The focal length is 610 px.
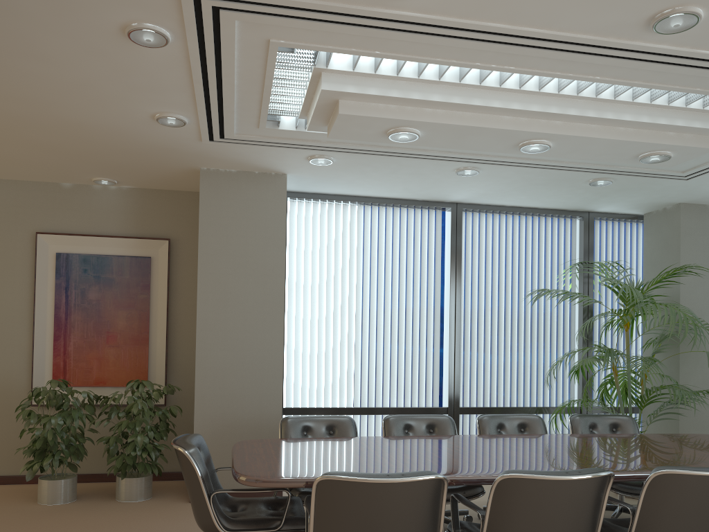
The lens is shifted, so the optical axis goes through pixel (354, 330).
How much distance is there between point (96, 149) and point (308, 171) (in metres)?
1.81

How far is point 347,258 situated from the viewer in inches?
261

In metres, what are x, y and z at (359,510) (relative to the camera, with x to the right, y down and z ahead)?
(0.02, 0.83, 2.82)

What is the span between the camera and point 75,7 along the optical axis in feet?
9.60

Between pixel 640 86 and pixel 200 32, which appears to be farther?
pixel 640 86

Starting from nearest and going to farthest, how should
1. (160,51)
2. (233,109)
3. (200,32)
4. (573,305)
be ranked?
(200,32)
(160,51)
(233,109)
(573,305)

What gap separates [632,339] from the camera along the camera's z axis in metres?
6.83

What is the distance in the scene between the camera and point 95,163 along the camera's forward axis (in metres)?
5.52

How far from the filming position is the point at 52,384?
5381mm

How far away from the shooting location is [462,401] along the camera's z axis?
22.6ft

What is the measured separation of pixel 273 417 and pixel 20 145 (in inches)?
123

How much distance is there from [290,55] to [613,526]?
10.8 feet

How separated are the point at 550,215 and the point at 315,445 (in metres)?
4.33

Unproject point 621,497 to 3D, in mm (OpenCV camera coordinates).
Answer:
(2257, 1409, 5164)

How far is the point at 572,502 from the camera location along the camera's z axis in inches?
117

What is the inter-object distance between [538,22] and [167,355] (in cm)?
478

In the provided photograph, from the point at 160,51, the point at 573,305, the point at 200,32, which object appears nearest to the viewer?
the point at 200,32

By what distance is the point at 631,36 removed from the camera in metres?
3.10

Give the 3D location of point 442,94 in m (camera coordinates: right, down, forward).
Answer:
(0.53, -1.44, 3.72)

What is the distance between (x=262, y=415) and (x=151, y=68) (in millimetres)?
3128

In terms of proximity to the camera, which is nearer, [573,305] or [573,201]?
[573,201]

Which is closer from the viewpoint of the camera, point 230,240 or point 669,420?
point 230,240

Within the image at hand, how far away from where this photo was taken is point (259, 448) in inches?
160
